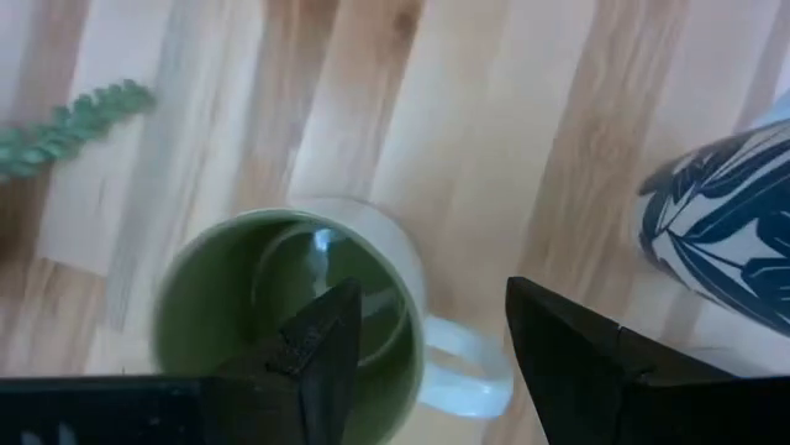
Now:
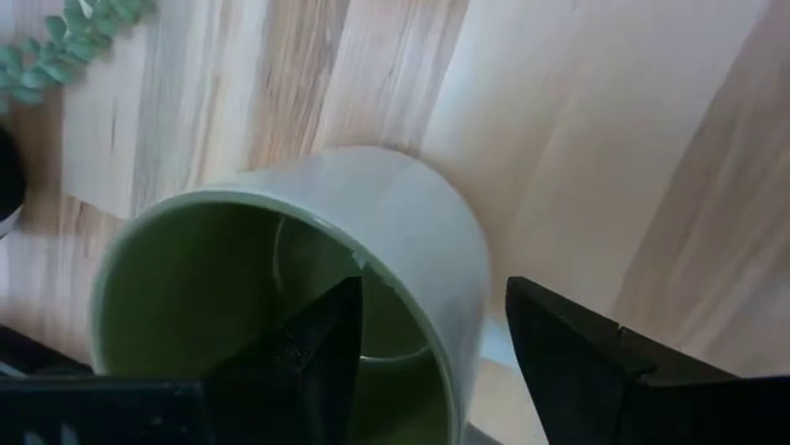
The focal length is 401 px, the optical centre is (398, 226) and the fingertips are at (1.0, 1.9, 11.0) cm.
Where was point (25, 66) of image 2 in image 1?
[26, 145]
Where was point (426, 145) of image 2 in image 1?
[373, 196]
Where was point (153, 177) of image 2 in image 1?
[136, 236]
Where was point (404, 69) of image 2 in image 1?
[354, 144]
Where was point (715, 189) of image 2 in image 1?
[557, 219]
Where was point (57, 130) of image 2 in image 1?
[42, 199]
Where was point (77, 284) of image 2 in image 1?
[37, 344]
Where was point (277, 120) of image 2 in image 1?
[254, 184]
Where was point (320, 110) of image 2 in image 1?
[290, 176]
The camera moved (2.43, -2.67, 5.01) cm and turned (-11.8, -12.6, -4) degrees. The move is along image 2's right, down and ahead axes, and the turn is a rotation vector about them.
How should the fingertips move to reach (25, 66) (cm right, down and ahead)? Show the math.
In image 1: (26, 145)
Lens distortion: small
Without the rotation = (26, 145) rotated by (11.8, 12.6, 4) degrees = (155, 53)
Parallax in x = 155 - 25 = 130 px
Pixels from centre = 155 - 398 = -243 px
Depth = (focal length * move right - pixels from centre * move ahead) / parallax = (401 * 2.43 - (-243) * 5.01) / 130 = (974.43 - (-1217.43)) / 130 = 2191.86 / 130 = 16.9 cm
Right of the camera ≈ -15.9 cm
Down from the camera ≈ -6.8 cm
Offset = (right, down, depth) - fingertips = (-15.9, -6.8, 16.9) - (1.0, 1.9, 11.0) = (-16.9, -8.7, 5.9) cm
Would the fingertips close on that exact spot? no
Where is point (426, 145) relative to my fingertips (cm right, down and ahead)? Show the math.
In image 1: (373, 196)
Lens distortion: small
Without the rotation = (373, 196) rotated by (11.8, 12.6, 4) degrees = (468, 111)
Parallax in x = 468 - 426 = 42 px
Pixels from centre = 468 - 398 = 70 px
Depth = (focal length * move right - pixels from centre * move ahead) / parallax = (401 * 2.43 - 70 * 5.01) / 42 = (974.43 - 350.7) / 42 = 623.73 / 42 = 14.9 cm
Right of the camera = (x - centre x) * depth / focal length = (426 - 398) * 14.9 / 401 = 1.0 cm
Down from the camera = (y - centre y) * depth / focal length = (145 - 226) * 14.9 / 401 = -3.0 cm
Offset = (right, down, depth) - fingertips = (1.0, -3.0, 14.9) - (1.0, 1.9, 11.0) = (0.0, -4.9, 3.9) cm
Would the fingertips close on that exact spot? no
